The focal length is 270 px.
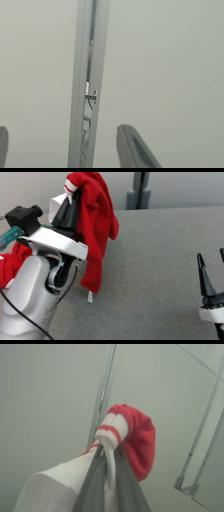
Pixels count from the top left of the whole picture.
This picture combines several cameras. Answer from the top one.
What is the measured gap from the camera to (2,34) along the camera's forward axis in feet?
2.23

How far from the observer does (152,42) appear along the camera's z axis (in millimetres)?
684

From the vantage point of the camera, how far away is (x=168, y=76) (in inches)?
27.25

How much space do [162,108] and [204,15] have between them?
22.9 cm

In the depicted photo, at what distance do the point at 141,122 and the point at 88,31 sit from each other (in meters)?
0.26

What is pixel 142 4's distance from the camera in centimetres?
67.4

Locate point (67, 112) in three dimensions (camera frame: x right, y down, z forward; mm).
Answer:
(-117, 75, 706)

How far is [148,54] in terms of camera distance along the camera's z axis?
0.69m

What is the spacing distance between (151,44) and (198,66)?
119 millimetres

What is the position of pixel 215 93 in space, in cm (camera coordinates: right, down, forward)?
(23.8, 2.5, 69.1)

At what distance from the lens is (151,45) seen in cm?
68.5

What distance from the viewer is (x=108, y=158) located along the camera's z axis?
2.393ft

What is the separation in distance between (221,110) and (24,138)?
1.644ft

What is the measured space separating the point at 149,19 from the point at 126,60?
4.15 inches

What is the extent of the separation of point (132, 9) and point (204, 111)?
29.8cm

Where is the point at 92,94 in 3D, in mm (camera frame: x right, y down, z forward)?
(-51, 26, 707)

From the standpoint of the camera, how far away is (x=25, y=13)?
673mm

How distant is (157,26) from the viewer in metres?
0.68
